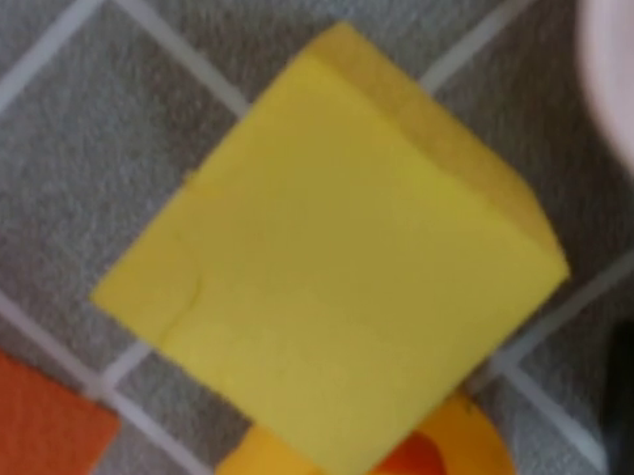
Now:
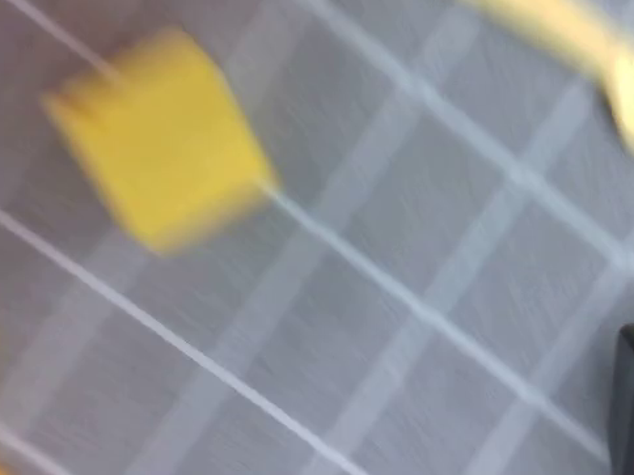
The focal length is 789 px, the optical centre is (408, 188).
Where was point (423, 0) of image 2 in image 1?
out of view
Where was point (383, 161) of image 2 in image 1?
out of view
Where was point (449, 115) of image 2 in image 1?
out of view
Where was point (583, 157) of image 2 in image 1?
out of view
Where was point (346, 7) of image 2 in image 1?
out of view
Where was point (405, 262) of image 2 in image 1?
out of view
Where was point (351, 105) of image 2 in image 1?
out of view
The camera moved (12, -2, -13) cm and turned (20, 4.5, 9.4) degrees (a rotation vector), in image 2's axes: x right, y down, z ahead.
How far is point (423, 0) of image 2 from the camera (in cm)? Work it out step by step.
Match in image 1: out of view, so can't triangulate
Estimated depth ≈ 27.5 cm
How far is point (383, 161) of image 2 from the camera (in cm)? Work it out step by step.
Match in image 1: out of view, so can't triangulate
Estimated depth ≈ 27.5 cm
